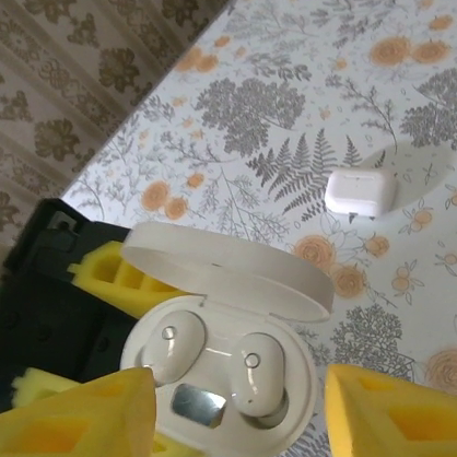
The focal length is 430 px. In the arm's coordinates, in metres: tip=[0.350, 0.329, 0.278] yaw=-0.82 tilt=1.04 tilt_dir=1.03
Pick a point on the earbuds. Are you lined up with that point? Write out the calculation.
Earbuds: at (174, 344)
Spot straight below the gripper: (274, 399)
Offset right in the picture ≈ -0.027 m
Offset up in the picture ≈ 0.015 m
Picture right, in the arm's axes = (cos(yaw), sin(yaw)) = (cos(-0.82), sin(-0.82)) = (0.682, -0.731)
Picture up, in the arm's axes = (-sin(yaw), cos(yaw)) = (0.731, 0.682)
Move = offset right × picture right + offset up × picture up = -0.027 × (0.682, -0.731) + 0.015 × (0.731, 0.682) = (-0.007, 0.030) m
Goal = tip + move = (0.350, 0.329) + (-0.007, 0.030) = (0.343, 0.359) m
Distance to move = √((-0.007)² + 0.030²) = 0.031 m
Lined up (within 0.02 m)? 0.031 ≥ 0.02, so no
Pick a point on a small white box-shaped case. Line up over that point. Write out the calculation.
Small white box-shaped case: at (362, 191)
Spot straight below the gripper: (274, 399)
Offset right in the picture ≈ 0.012 m
Offset up in the picture ≈ 0.194 m
Picture right, in the arm's axes = (cos(yaw), sin(yaw)) = (cos(-0.82), sin(-0.82)) = (0.682, -0.731)
Picture up, in the arm's axes = (-sin(yaw), cos(yaw)) = (0.731, 0.682)
Move = offset right × picture right + offset up × picture up = 0.012 × (0.682, -0.731) + 0.194 × (0.731, 0.682) = (0.150, 0.124) m
Goal = tip + move = (0.350, 0.329) + (0.150, 0.124) = (0.500, 0.453) m
Distance to move = √(0.150² + 0.124²) = 0.195 m
Lined up to begin with (within 0.02 m)? 0.195 ≥ 0.02, so no
